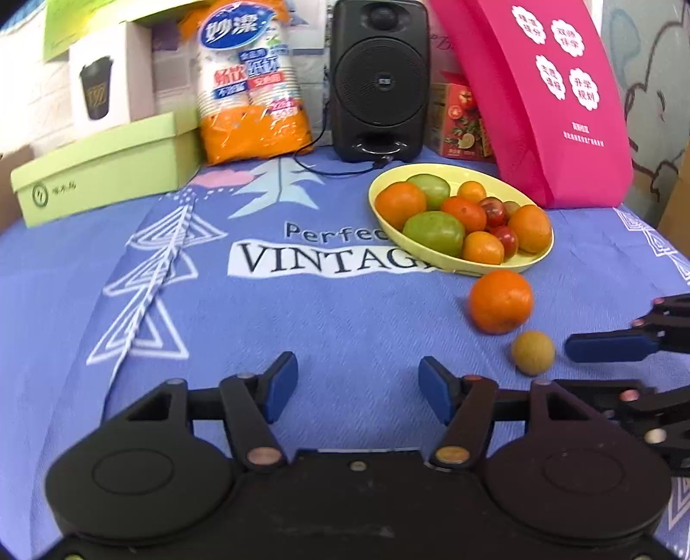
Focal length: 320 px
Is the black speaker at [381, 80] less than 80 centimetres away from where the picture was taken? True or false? True
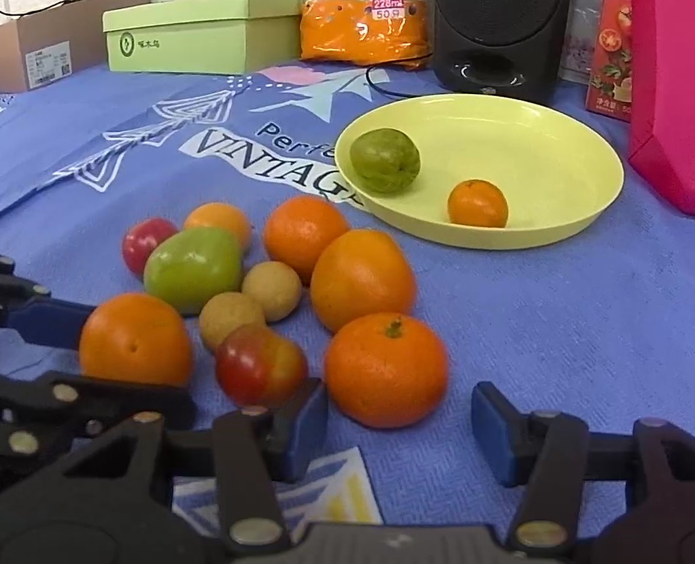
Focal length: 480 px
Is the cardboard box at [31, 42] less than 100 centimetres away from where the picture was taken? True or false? True
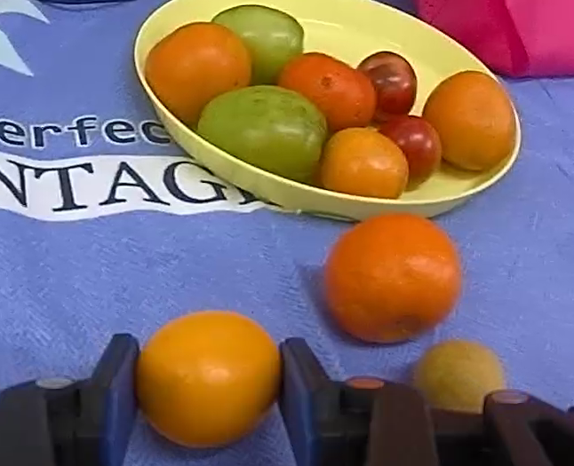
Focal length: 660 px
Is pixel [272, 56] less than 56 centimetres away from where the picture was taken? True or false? True
